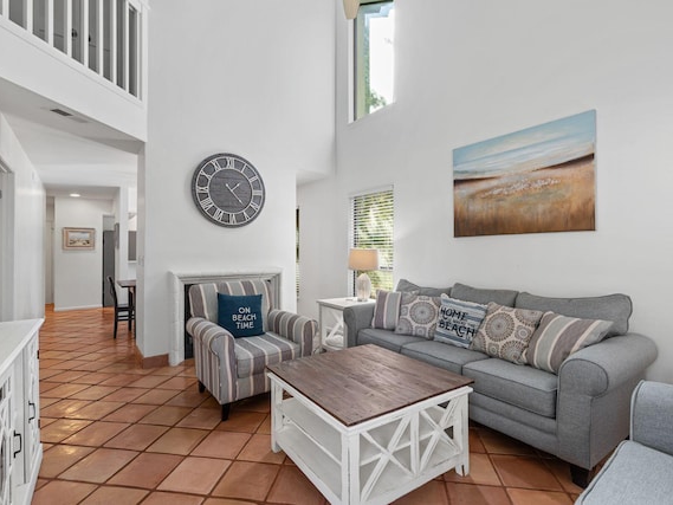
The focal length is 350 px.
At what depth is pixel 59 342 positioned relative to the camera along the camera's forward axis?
4311 millimetres

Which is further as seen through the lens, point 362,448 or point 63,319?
point 63,319

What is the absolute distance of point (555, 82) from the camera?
8.44ft

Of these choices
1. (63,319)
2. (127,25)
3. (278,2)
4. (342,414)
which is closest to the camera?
(342,414)

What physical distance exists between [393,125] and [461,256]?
1.70 metres

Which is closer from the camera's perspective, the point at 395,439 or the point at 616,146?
the point at 395,439

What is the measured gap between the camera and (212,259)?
12.4 ft

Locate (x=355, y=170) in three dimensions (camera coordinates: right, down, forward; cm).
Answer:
(24, -105, 447)

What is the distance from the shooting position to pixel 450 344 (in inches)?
103

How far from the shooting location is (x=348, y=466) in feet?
4.64

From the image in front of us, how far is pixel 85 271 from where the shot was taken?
7.06 metres

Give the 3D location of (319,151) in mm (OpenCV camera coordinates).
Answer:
(-220, -1343, 4647)

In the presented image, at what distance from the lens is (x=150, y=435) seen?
2.18 metres

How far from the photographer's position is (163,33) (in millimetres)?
3471

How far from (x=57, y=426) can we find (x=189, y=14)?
12.7ft

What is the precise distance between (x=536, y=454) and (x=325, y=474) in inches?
50.1

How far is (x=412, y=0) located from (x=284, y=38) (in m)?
1.56

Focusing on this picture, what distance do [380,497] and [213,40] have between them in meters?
4.33

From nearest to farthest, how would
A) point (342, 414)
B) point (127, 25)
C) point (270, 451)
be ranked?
point (342, 414), point (270, 451), point (127, 25)

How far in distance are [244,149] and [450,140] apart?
7.40 feet

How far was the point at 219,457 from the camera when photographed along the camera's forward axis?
196cm

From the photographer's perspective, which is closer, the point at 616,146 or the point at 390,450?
the point at 390,450

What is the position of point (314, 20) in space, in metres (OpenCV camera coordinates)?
(-0.29, -3.03, 4.55)
